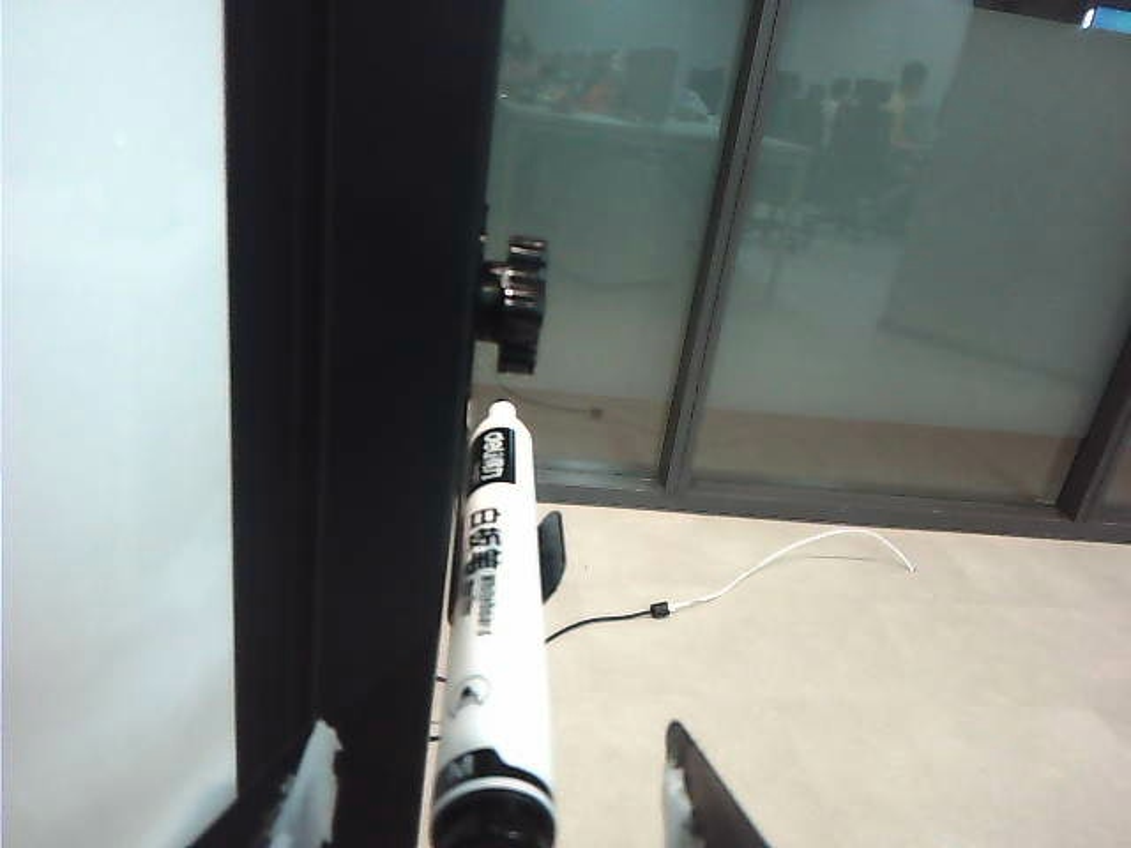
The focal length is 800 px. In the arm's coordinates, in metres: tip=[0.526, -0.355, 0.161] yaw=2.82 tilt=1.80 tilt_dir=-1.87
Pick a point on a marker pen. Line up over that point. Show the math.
Marker pen: pixel (495, 603)
Where the gripper would land: (497, 755)
Offset right in the picture ≈ -0.004 m
Offset up in the picture ≈ 0.028 m
Picture right, in the arm's axes = (cos(yaw), sin(yaw)) = (cos(2.82), sin(2.82)) = (-0.949, 0.316)
Picture up, in the arm's axes = (-sin(yaw), cos(yaw)) = (-0.316, -0.949)
Move = offset right * picture right + offset up * picture up = -0.004 * (-0.949, 0.316) + 0.028 * (-0.316, -0.949) = (-0.005, -0.028) m
Goal = tip + move = (0.526, -0.355) + (-0.005, -0.028) = (0.521, -0.383) m
Length of the move = sqrt((-0.005)^2 + (-0.028)^2) = 0.028 m
Lined up to begin with (within 0.02 m)? 0.028 >= 0.02, so no
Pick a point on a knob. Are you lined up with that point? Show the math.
Knob: pixel (513, 301)
Where the gripper would land: (497, 755)
Offset right in the picture ≈ -0.008 m
Offset up in the picture ≈ 0.039 m
Picture right, in the arm's axes = (cos(yaw), sin(yaw)) = (cos(2.82), sin(2.82)) = (-0.949, 0.316)
Picture up, in the arm's axes = (-sin(yaw), cos(yaw)) = (-0.316, -0.949)
Move = offset right * picture right + offset up * picture up = -0.008 * (-0.949, 0.316) + 0.039 * (-0.316, -0.949) = (-0.005, -0.040) m
Goal = tip + move = (0.526, -0.355) + (-0.005, -0.040) = (0.521, -0.395) m
Length of the move = sqrt((-0.005)^2 + (-0.040)^2) = 0.040 m
Lined up (within 0.02 m)? 0.040 >= 0.02, so no
